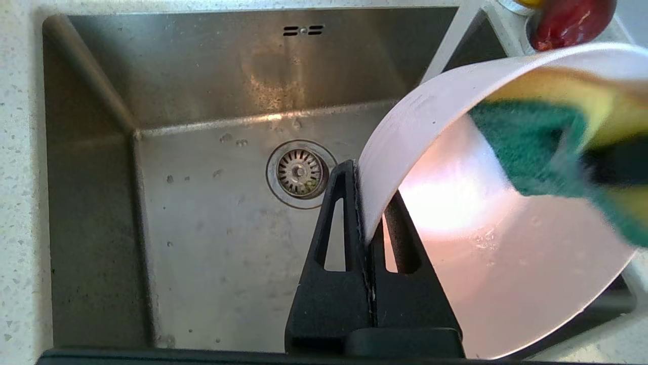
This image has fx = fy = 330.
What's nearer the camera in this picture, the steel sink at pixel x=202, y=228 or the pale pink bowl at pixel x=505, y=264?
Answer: pale pink bowl
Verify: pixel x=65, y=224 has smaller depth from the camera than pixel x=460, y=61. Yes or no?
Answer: yes
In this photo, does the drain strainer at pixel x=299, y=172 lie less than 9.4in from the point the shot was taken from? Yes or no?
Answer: no
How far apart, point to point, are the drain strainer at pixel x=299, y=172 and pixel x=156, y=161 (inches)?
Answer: 8.4
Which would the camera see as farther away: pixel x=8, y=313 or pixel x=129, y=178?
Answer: pixel x=129, y=178
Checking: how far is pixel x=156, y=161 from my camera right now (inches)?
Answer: 18.8
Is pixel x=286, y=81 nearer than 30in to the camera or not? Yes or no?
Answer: yes
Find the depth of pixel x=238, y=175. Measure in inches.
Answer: 19.8
